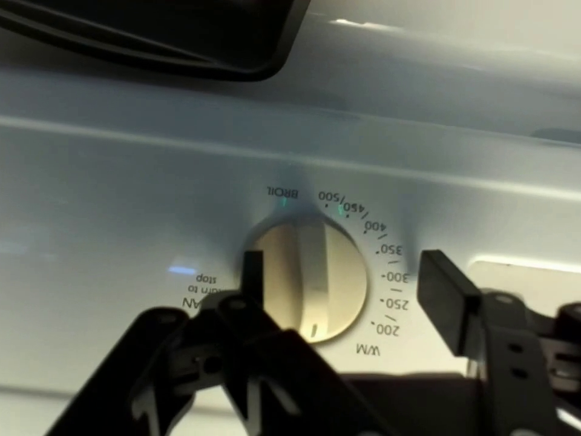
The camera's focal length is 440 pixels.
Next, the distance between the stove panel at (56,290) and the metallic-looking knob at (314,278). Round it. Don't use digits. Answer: Four inches.
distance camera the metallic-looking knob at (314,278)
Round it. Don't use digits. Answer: Seven inches.
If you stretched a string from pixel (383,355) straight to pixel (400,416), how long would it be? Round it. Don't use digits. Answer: Four inches.
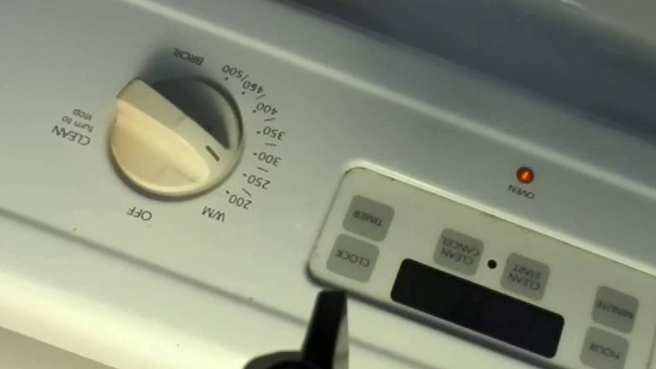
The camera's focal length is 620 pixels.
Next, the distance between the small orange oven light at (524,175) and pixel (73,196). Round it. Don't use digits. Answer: Seven inches.
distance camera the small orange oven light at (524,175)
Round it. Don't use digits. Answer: Ten inches.
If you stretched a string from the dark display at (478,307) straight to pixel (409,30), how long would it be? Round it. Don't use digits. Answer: Seven inches.
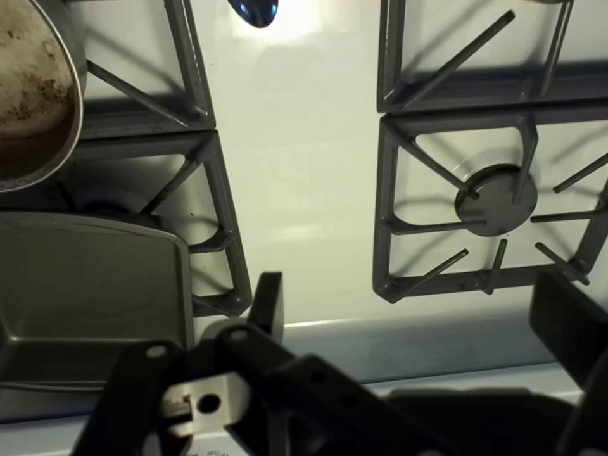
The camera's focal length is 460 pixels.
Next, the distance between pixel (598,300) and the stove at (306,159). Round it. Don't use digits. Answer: Seventeen inches.
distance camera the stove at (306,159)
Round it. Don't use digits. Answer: Seventeen inches.
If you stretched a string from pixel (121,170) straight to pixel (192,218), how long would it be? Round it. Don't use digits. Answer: Three inches.
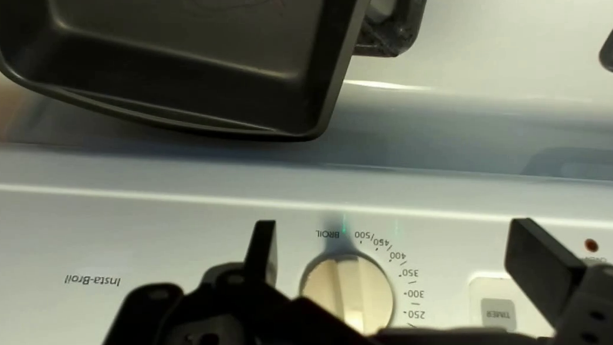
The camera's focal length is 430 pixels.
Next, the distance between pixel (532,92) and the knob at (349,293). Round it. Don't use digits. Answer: Ten inches.
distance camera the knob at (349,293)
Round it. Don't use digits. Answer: Nine inches.
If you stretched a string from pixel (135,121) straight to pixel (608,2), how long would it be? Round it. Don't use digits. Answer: Thirteen inches.
